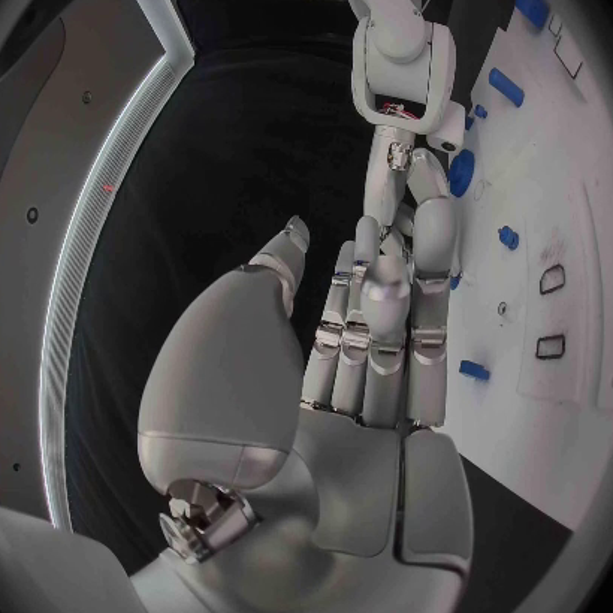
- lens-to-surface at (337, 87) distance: 669 mm
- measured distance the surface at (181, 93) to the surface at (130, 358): 1260 mm
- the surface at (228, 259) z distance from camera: 635 mm
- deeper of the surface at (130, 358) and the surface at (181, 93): the surface at (181, 93)
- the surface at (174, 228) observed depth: 680 mm
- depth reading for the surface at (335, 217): 609 mm
